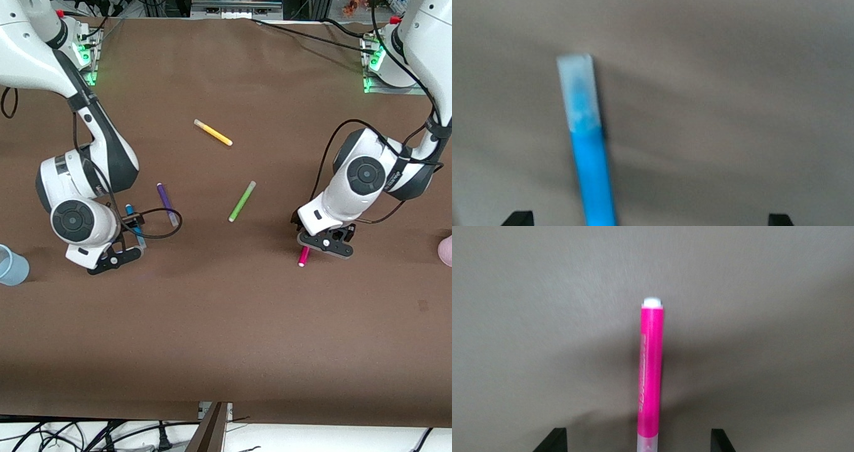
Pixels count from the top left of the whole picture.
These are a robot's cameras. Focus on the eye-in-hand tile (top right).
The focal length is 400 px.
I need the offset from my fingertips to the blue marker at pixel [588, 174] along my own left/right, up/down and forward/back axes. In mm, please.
36 millimeters left, 7 millimeters up, 38 millimeters forward.

